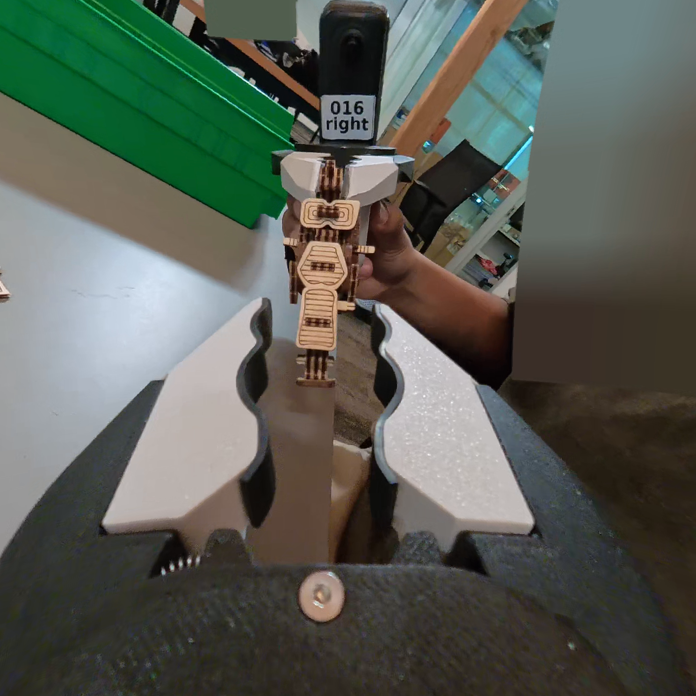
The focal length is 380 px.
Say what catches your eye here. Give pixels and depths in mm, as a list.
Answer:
- green bin [98, 75]: 303 mm
- grey table [73, 376]: 175 mm
- wooden model assembly [319, 279]: 147 mm

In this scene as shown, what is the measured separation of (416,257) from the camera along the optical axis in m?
0.328

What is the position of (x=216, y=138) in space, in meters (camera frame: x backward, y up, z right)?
(-0.346, 0.200, -0.125)

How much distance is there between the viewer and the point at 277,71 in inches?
51.73

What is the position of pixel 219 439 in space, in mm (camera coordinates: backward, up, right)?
(-77, -19, -27)

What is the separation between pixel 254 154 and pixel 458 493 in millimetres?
379

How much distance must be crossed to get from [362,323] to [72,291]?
2.020 meters

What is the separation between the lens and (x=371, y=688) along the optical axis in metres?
0.044

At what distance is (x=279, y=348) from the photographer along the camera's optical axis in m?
0.294

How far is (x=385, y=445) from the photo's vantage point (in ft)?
0.254

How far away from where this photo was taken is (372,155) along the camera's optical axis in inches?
9.48

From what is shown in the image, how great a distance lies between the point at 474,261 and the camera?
4.548 m

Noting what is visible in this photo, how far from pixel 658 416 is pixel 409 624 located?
22.9cm

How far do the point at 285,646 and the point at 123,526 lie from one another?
34 mm

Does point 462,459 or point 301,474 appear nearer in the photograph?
point 462,459

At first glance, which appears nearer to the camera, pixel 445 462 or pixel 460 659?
pixel 460 659

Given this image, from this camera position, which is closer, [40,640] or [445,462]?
[40,640]

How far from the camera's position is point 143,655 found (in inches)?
1.75
